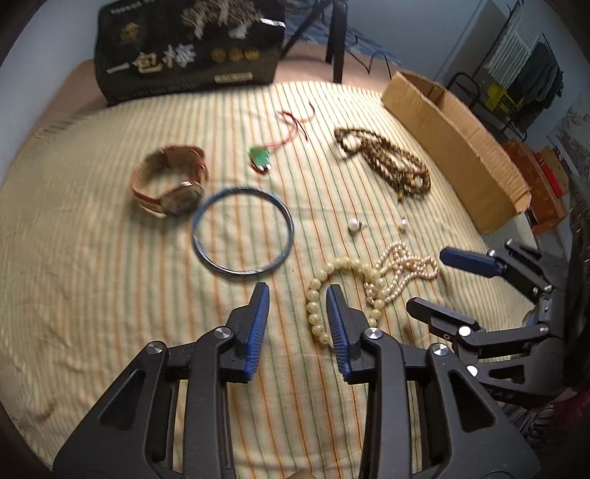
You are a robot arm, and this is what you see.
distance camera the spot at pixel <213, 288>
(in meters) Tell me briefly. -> It's 0.132 m away.
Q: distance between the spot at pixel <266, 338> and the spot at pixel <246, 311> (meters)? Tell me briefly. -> 0.043 m
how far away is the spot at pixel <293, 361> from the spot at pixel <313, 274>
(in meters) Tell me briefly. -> 0.059 m
